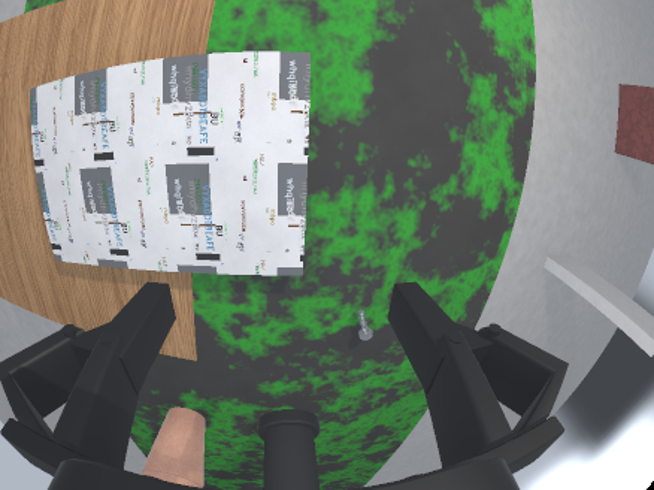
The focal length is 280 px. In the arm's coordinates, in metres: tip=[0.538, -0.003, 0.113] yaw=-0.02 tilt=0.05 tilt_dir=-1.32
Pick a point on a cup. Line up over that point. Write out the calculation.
Cup: at (178, 448)
Where the gripper would land: (279, 209)
Error right in the image: about -0.129 m
Error up in the image: about -0.296 m
Image right, in the arm's axes = (cos(yaw), sin(yaw)) = (cos(-0.02), sin(-0.02)) = (1.000, -0.020)
Image up, in the arm's axes = (-sin(yaw), cos(yaw)) = (0.020, 1.000)
Move = error right * image right + error up * image up = -0.129 * (1.000, -0.020) + (-0.296) * (0.020, 1.000) = (-0.135, -0.293) m
Target = tip + move = (0.538, -0.003) + (-0.135, -0.293) = (0.403, -0.296) m
Length of the move = sqrt((-0.135)^2 + (-0.293)^2) = 0.323 m
Already lined up (within 0.02 m)? 0.323 >= 0.02, so no
